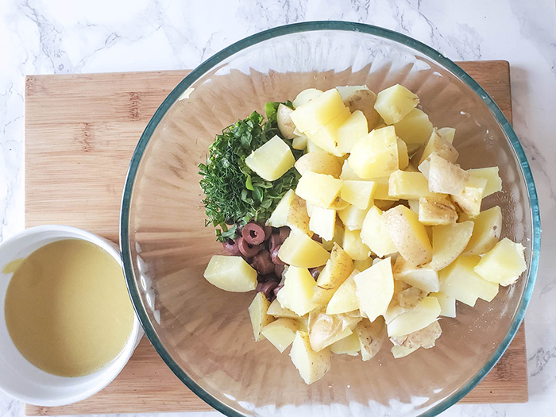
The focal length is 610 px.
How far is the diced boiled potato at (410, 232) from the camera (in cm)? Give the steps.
Edges: (395, 206), (423, 264)
True size ~ 3.5 cm
Apparent size = sqrt((423 - 395)**2 + (264 - 206)**2) = 64 px
Depth = focal length * true size / apparent size = 610 * 3.5 / 64 = 33.4 cm
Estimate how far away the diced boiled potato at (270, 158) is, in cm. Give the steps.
Edges: (255, 173), (288, 145)
True size ~ 2.6 cm
Apparent size = sqrt((288 - 255)**2 + (173 - 145)**2) = 43 px
Depth = focal length * true size / apparent size = 610 * 2.6 / 43 = 36.9 cm
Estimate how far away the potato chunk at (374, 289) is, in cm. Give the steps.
Edges: (375, 263), (383, 315)
True size ~ 2.9 cm
Apparent size = sqrt((383 - 375)**2 + (315 - 263)**2) = 53 px
Depth = focal length * true size / apparent size = 610 * 2.9 / 53 = 33.4 cm
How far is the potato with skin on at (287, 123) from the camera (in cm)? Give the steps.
Edges: (283, 104), (288, 139)
True size ~ 2.2 cm
Apparent size = sqrt((288 - 283)**2 + (139 - 104)**2) = 35 px
Depth = focal length * true size / apparent size = 610 * 2.2 / 35 = 38.3 cm
